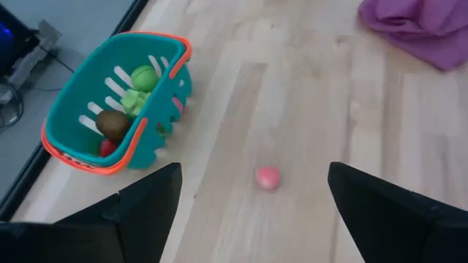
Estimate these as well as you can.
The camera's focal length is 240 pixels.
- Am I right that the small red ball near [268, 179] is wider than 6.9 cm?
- no
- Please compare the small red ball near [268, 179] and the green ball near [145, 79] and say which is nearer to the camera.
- the small red ball
